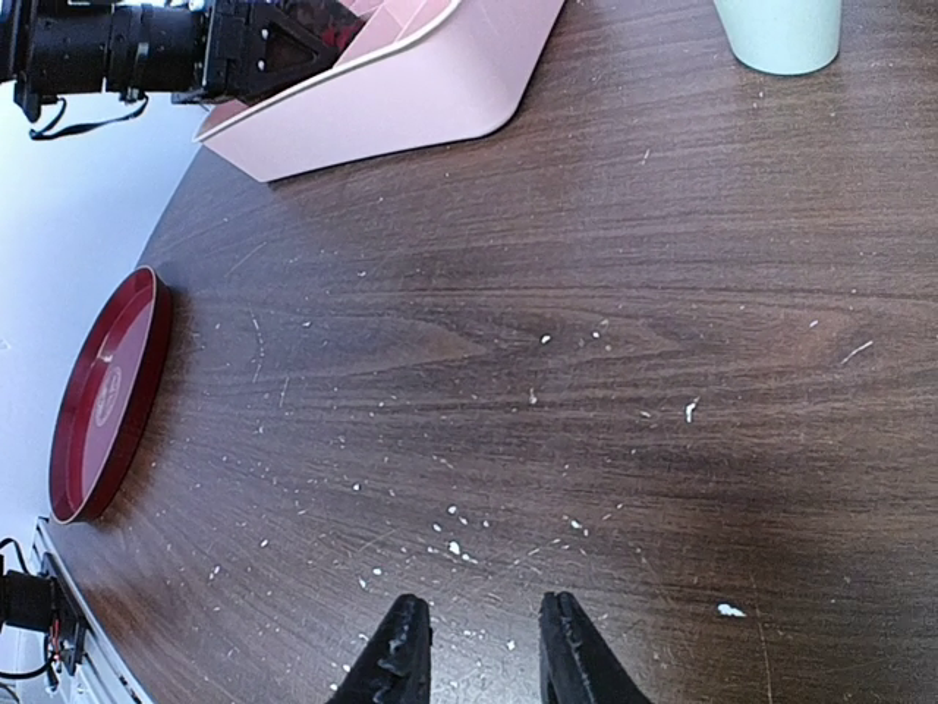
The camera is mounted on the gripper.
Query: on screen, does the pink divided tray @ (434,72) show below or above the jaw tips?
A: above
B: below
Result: A: above
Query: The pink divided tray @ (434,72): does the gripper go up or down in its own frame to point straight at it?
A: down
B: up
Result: B: up
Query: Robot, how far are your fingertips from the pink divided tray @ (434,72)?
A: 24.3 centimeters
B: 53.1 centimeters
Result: A: 24.3 centimeters
